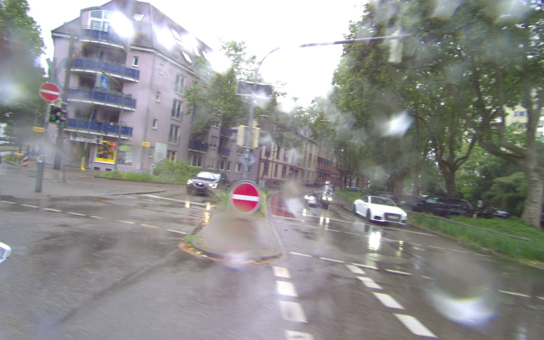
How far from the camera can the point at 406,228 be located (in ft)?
45.5

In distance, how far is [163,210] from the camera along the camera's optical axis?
9222mm

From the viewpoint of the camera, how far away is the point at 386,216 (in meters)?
13.7

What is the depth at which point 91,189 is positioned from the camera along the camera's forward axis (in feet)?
40.5

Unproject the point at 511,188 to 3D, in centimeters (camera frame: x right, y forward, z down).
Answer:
(4040, 4748, 175)

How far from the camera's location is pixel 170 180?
21764 mm

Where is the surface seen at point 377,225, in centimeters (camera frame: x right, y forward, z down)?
(521, 1397, 228)

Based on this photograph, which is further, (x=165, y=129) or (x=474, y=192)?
(x=474, y=192)

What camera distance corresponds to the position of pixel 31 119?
9.45 m

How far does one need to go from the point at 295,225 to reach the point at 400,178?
3574cm

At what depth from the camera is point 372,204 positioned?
1479cm

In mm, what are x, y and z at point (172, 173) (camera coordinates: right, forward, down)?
(-8151, 22738, -296)

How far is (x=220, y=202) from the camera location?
564cm

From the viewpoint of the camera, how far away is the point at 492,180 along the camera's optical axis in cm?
4755

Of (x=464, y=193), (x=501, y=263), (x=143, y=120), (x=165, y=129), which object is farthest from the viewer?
(x=464, y=193)

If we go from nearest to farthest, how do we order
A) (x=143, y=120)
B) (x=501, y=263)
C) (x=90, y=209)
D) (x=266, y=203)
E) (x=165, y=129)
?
(x=266, y=203) < (x=90, y=209) < (x=501, y=263) < (x=143, y=120) < (x=165, y=129)

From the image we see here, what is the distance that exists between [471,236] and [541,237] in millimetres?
3533

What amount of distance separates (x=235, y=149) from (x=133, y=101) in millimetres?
17172

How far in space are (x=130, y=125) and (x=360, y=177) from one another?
65.4 meters

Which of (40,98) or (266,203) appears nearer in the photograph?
(266,203)

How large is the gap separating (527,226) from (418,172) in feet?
53.3

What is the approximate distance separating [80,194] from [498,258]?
15.2 meters

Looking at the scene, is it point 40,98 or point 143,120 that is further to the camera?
point 143,120
